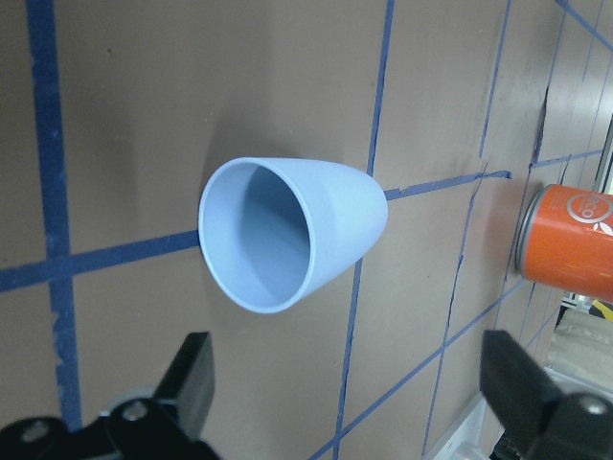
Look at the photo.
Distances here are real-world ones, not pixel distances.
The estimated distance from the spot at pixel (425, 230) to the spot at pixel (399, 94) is 162mm.
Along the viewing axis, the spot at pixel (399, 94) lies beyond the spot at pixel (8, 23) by 211mm.
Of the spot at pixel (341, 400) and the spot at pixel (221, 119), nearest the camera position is the spot at pixel (221, 119).
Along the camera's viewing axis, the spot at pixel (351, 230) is 247mm out.
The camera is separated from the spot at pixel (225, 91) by 241mm.
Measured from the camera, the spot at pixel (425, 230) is 478mm away.
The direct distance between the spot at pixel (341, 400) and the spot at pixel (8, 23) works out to 386mm.
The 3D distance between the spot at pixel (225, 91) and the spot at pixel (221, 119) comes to 15mm.
